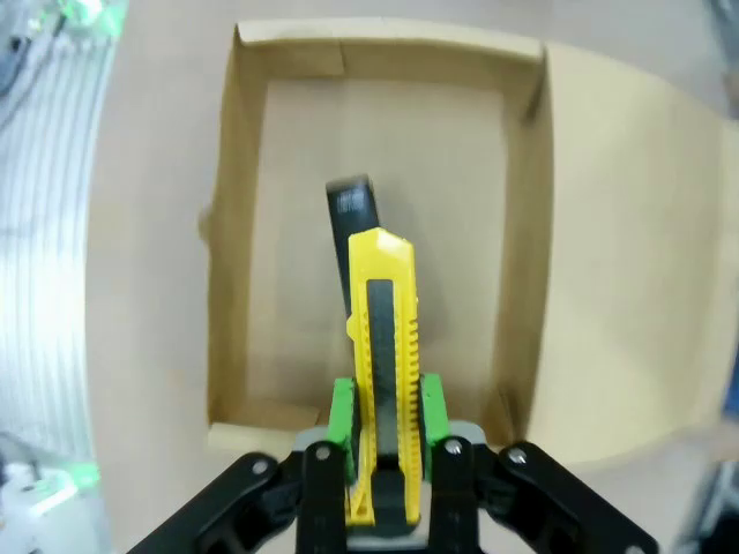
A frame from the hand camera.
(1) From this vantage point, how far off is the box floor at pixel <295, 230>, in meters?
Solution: roughly 0.292 meters
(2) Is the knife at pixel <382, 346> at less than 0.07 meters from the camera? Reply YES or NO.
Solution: NO
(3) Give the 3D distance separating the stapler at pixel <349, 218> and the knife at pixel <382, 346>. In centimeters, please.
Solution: roughly 13.2 centimeters
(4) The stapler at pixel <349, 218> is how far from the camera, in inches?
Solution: roughly 10.0 inches
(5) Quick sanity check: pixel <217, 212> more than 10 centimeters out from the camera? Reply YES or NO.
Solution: YES
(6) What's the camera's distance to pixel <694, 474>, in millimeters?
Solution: roughly 293 millimeters
